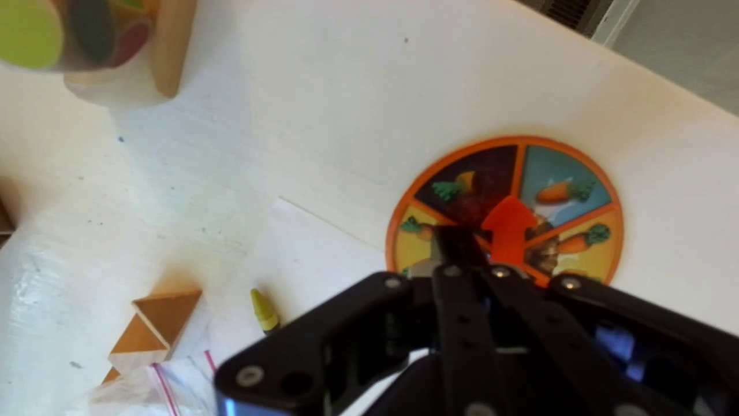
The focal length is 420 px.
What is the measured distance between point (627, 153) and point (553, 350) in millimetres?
103

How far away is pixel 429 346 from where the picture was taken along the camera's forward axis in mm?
126

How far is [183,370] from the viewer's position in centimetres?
15.8

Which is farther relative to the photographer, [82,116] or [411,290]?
[82,116]

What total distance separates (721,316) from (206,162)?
22.8 cm

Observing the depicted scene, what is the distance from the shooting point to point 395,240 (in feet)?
0.56

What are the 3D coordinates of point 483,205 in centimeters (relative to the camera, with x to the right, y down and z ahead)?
(4.3, -0.1, 16.4)

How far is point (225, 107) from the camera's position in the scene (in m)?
0.15

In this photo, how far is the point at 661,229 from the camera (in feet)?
0.56

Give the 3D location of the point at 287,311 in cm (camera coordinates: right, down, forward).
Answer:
(-3.8, 4.5, 18.7)

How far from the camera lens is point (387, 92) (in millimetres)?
149

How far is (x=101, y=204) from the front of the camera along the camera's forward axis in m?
0.17

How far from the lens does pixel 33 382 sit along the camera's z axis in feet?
0.68

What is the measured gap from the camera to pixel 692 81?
76.8cm

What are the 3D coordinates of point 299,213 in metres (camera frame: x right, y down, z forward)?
(-0.029, 0.002, 0.168)

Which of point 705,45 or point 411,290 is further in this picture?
point 705,45

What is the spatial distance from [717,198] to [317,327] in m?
0.16

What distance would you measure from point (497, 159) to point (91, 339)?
0.20m

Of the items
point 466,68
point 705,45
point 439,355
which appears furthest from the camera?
point 705,45

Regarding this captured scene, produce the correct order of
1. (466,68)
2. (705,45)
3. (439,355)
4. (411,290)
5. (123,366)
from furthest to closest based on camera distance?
(705,45), (123,366), (466,68), (411,290), (439,355)

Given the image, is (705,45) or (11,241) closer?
(11,241)

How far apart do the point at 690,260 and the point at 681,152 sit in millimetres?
49

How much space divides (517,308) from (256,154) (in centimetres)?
10.6
